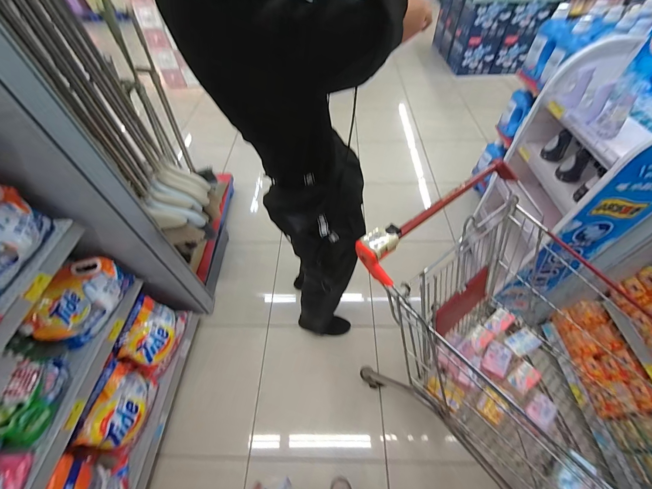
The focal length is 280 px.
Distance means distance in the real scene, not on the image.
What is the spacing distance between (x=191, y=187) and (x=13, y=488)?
3.614 feet

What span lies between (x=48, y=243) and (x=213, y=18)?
0.927 metres

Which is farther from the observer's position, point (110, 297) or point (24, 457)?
point (110, 297)

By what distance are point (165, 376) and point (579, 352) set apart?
1881 millimetres

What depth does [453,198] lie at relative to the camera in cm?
73.9

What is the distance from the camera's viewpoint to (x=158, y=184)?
1158mm

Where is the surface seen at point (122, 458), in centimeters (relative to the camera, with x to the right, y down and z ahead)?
(-80.5, 84.8, 109.9)

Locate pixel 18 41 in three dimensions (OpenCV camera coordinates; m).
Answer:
(-0.696, -0.459, 0.627)

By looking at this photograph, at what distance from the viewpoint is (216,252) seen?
1.783 m

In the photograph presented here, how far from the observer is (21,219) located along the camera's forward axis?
0.810 metres

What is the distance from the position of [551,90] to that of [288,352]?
1.581 m

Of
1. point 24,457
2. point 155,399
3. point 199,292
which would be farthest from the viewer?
point 199,292

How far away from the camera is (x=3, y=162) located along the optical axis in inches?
30.65

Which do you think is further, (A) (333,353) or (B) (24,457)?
(A) (333,353)

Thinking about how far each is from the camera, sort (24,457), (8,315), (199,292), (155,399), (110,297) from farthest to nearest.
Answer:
(199,292) > (155,399) > (110,297) > (24,457) > (8,315)

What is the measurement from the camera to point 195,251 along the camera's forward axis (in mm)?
1663

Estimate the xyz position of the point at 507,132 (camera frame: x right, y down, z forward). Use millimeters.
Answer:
(1089, -669, 1662)

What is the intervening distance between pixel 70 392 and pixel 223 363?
670 millimetres

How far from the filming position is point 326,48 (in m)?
0.406

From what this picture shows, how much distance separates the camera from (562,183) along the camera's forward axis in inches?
39.59

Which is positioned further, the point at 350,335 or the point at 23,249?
the point at 350,335

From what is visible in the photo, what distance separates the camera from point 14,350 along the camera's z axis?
2.851ft

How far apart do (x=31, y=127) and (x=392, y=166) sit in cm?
230.0
